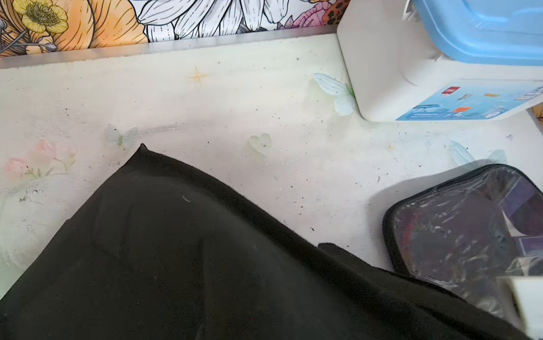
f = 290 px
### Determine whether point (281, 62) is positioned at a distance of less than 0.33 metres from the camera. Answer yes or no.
No.

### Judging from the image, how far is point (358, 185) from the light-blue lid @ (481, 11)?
0.228 metres.

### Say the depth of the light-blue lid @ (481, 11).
0.367 metres.

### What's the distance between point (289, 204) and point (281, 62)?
0.234 metres.

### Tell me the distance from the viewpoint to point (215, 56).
0.471 metres.

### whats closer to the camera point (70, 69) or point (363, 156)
Point (70, 69).

